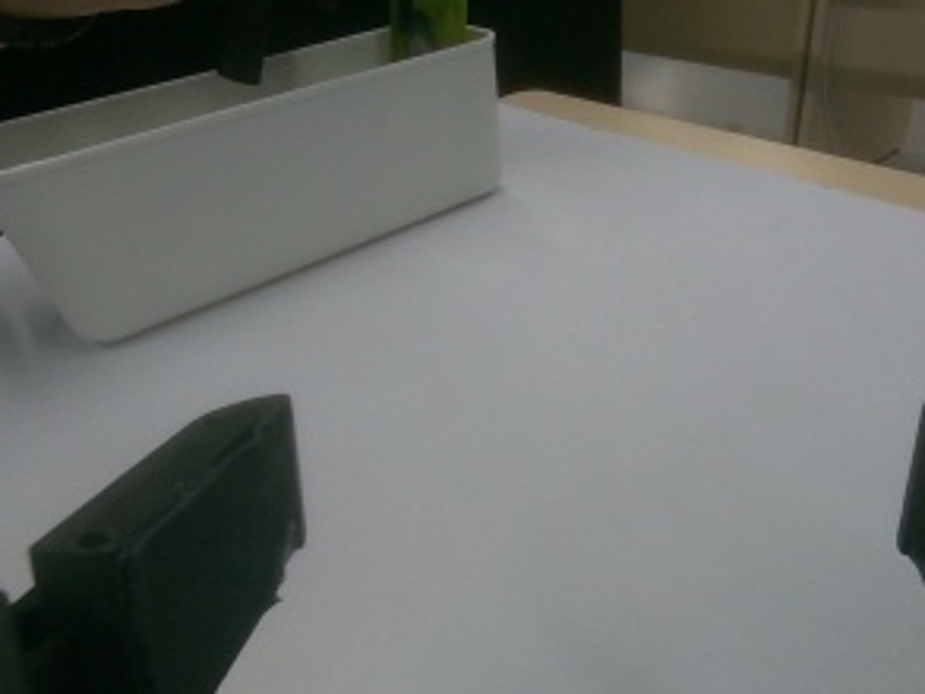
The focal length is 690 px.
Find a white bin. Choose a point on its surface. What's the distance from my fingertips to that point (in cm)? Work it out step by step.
Where the fingertips would meet: pixel (590, 417), depth: about 11.2 cm
White bin: pixel (181, 187), depth: about 32.9 cm
Forward = object depth - fingertip depth = 32.9 - 11.2 = 21.7 cm
Right of the fingertips: about -18.0 cm
Down from the fingertips: about -9.8 cm
Total distance = sqrt(forward^2 + right^2 + down^2) = sqrt(21.7^2 + (-18.0)^2 + (-9.8)^2) = 29.8 cm
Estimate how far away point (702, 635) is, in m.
0.195
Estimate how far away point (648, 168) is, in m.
0.463
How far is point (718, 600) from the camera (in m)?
0.203
